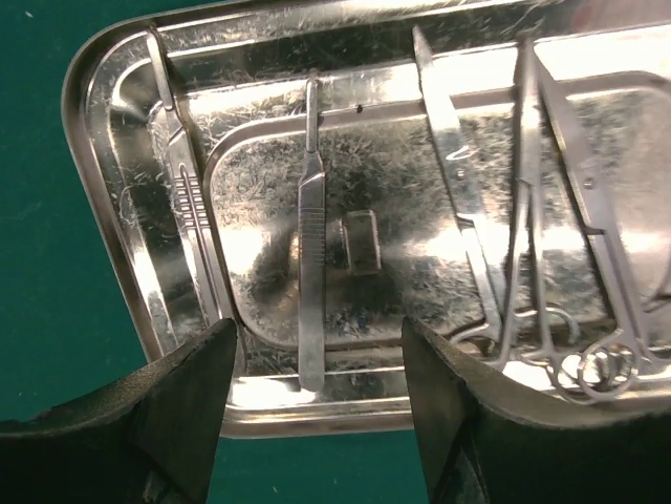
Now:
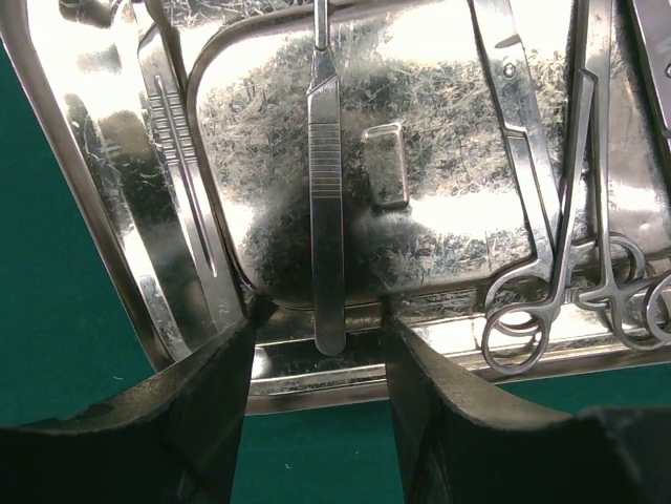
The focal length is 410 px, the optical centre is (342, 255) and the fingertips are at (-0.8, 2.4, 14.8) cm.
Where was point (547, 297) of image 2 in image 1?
[497, 354]
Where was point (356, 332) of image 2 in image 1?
[334, 373]
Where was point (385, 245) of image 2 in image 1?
[359, 303]
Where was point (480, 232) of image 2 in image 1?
[439, 297]
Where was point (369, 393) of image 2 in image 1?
[344, 425]
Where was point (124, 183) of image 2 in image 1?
[148, 241]
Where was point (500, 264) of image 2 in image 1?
[457, 324]
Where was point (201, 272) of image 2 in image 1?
[208, 316]
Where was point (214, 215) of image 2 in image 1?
[222, 271]
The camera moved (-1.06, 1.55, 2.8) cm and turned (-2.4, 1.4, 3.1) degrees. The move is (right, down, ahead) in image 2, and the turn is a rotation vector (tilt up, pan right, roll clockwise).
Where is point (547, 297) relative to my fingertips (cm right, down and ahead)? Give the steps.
In image 1: (497, 354)
Lens distortion: small
With the camera's turn undone = (497, 354) rotated by (2.4, -1.4, -3.1) degrees = (489, 327)
Parallax in x = 489 − 547 = -58 px
Pixels from centre = 489 − 342 = 147 px
Depth = (focal length × move right − pixels from centre × move ahead) ÷ parallax = (410 × (-1.06) − 147 × 2.8) ÷ (-58) = (-434.6 − 411.6) ÷ (-58) = -846.2 ÷ (-58) = 14.6 cm
Right of the camera = (x − centre x) × depth ÷ focal length = (547 − 342) × 14.6 ÷ 410 = 7.3 cm
Down from the camera = (y − centre y) × depth ÷ focal length = (297 − 255) × 14.6 ÷ 410 = 1.5 cm
Offset = (right, down, depth) − fingertips = (7.3, 1.5, 14.6) − (-0.8, 2.4, 14.8) = (8.1, -0.9, -0.2) cm
Between the fingers? no
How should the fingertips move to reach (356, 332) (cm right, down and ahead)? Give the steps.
In image 1: (334, 373)
Lens distortion: small
With the camera's turn undone = (334, 373) rotated by (2.4, -1.4, -3.1) degrees = (330, 355)
Parallax in x = 330 − 356 = -26 px
Pixels from centre = 330 − 342 = -12 px
Depth = (focal length × move right − pixels from centre × move ahead) ÷ parallax = (410 × (-1.06) − (-12) × 2.8) ÷ (-26) = (-434.6 − (-33.6)) ÷ (-26) = -401 ÷ (-26) = 15.4 cm
Right of the camera = (x − centre x) × depth ÷ focal length = (356 − 342) × 15.4 ÷ 410 = 0.5 cm
Down from the camera = (y − centre y) × depth ÷ focal length = (332 − 255) × 15.4 ÷ 410 = 2.9 cm
Offset = (right, down, depth) − fingertips = (0.5, 2.9, 15.4) − (-0.8, 2.4, 14.8) = (1.3, 0.5, 0.6) cm
Between the fingers? yes
